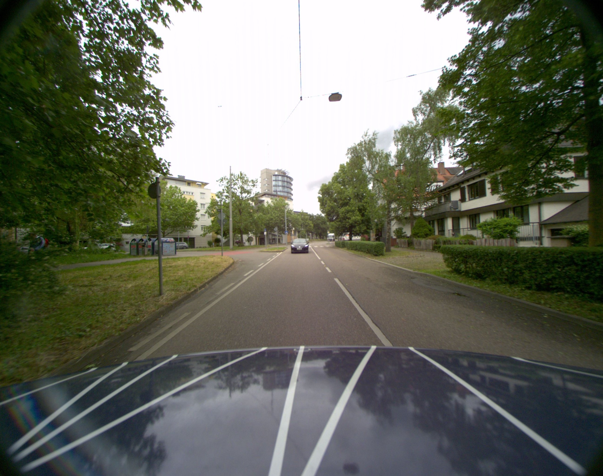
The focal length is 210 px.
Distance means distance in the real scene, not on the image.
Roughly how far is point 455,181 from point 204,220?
50.8m

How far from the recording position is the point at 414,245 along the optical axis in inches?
841

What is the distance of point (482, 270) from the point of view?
242 inches

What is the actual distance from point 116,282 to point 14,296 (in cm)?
490

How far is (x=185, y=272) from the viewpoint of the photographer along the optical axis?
9953 mm

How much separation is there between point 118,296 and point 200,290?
2107 mm

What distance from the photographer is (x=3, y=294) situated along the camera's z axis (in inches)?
129

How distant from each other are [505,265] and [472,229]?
18555 millimetres

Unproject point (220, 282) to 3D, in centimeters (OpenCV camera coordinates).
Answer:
(-321, 166, 825)

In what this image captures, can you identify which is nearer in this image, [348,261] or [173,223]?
[348,261]

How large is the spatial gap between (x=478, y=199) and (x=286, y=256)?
17882 millimetres

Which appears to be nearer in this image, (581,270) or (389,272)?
(581,270)

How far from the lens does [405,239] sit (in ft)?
77.6

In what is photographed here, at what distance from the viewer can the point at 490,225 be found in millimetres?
15411

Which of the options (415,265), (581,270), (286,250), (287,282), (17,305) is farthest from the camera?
(286,250)

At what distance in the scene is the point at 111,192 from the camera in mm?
6269

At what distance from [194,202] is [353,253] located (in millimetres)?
37320

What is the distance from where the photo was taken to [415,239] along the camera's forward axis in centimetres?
2118

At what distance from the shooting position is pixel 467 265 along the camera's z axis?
6.71 meters

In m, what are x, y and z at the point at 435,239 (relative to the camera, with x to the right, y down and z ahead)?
(11.15, -0.05, 17.73)

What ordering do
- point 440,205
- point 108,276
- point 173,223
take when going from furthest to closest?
point 173,223, point 440,205, point 108,276

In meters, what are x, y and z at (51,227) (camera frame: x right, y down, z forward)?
(-6.26, -0.31, 5.27)

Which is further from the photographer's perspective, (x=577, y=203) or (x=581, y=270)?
(x=577, y=203)
